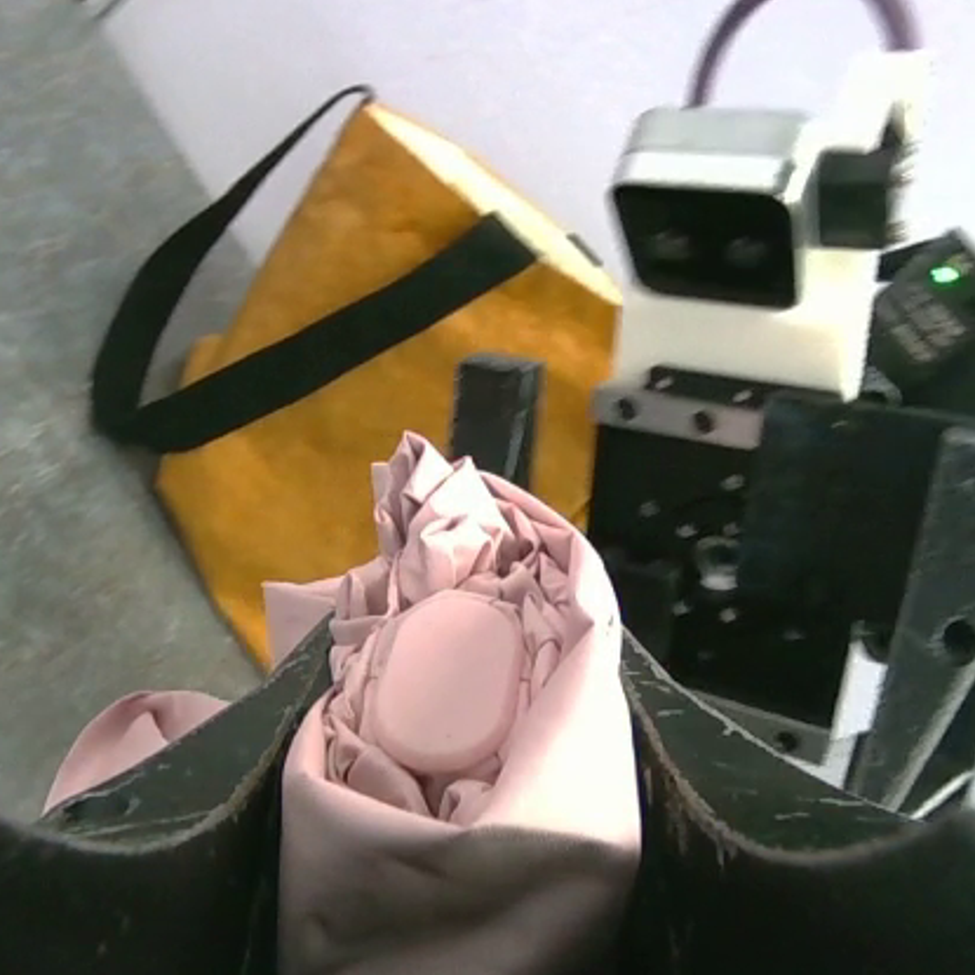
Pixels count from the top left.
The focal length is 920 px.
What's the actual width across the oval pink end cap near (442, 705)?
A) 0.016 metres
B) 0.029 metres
A
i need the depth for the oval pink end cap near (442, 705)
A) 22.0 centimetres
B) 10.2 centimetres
B
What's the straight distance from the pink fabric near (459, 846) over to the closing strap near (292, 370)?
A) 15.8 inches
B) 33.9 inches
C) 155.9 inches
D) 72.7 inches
A
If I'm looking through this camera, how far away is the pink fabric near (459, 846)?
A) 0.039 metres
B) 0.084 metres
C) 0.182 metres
B
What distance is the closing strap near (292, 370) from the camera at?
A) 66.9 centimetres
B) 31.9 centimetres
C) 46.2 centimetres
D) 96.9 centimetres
C
